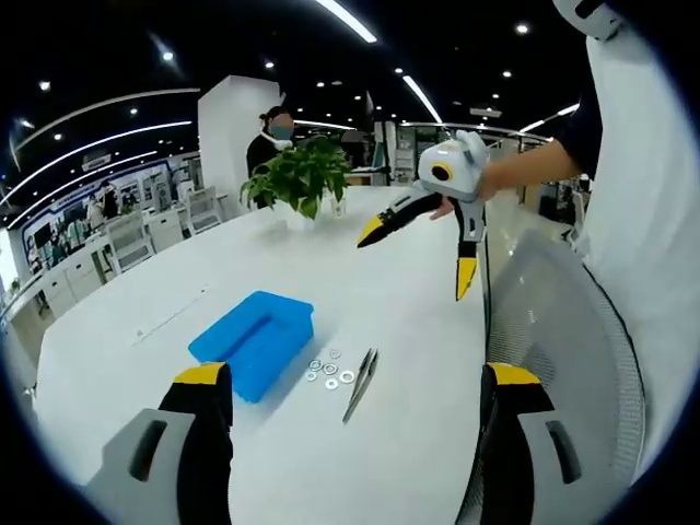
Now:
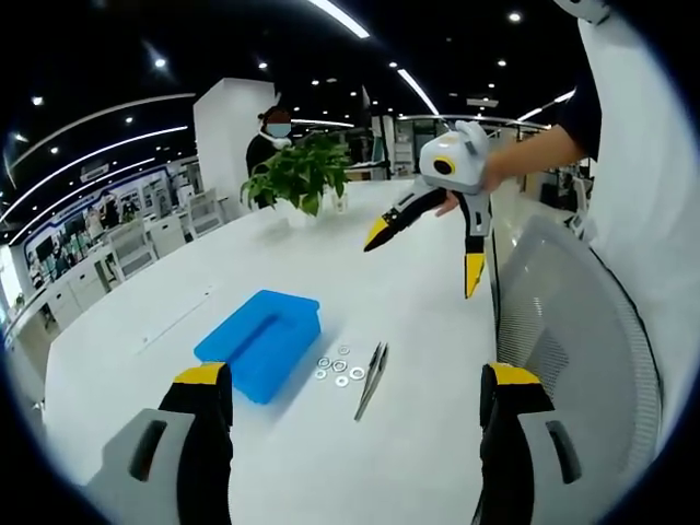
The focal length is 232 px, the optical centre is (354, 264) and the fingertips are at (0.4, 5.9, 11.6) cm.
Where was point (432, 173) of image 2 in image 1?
[430, 178]
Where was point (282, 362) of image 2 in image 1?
[274, 363]
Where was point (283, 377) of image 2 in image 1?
[274, 378]
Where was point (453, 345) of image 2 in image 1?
[443, 353]
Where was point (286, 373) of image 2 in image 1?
[276, 373]
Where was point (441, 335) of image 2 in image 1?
[432, 343]
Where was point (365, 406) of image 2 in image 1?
[353, 408]
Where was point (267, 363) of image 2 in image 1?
[259, 363]
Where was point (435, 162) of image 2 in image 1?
[434, 168]
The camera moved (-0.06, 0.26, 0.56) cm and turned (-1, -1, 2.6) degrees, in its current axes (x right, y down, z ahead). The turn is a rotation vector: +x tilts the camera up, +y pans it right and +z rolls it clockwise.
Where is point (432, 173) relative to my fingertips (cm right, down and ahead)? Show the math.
In image 1: (430, 178)
Lens distortion: small
Without the rotation = (430, 178) rotated by (1, 1, -2.6) degrees = (431, 169)
Disparity in y = 169 − 173 = -4 px, too small to triangulate
Estimated depth ≈ 25.2 cm
Right of the camera ≈ 9.4 cm
Down from the camera ≈ -10.9 cm
From the fingertips = (right, down, depth) − fingertips = (9.4, -10.9, 25.2) − (0.4, 5.9, 11.6) = (9.0, -16.8, 13.6) cm
Is that point where the fingertips would close? no
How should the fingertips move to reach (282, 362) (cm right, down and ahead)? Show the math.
In image 1: (274, 363)
Lens distortion: too large to triangulate
Estimated depth ≈ 25.6 cm
Right of the camera ≈ -8.8 cm
Down from the camera ≈ 12.1 cm
From the fingertips = (right, down, depth) − fingertips = (-8.8, 12.1, 25.6) − (0.4, 5.9, 11.6) = (-9.2, 6.2, 14.0) cm
Is that point where the fingertips would close? no
